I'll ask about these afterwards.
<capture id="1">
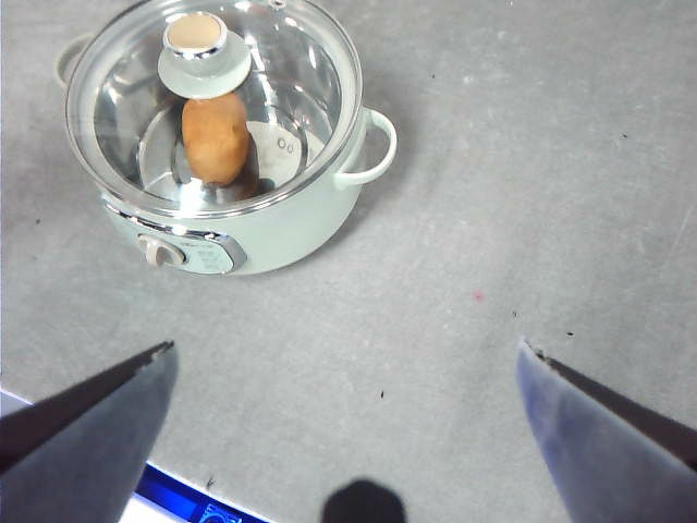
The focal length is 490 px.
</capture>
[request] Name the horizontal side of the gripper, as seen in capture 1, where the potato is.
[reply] Left
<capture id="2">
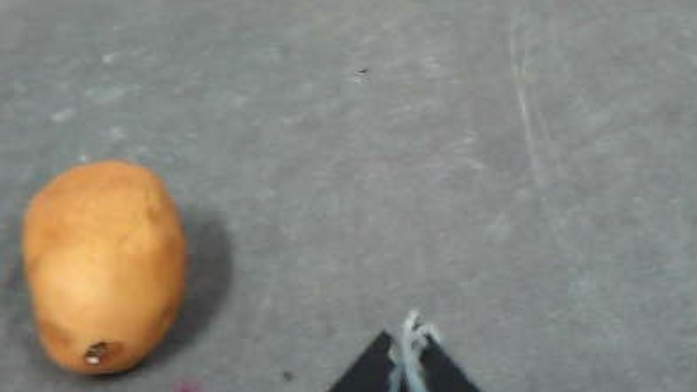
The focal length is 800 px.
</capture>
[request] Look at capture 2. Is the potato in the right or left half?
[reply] Left
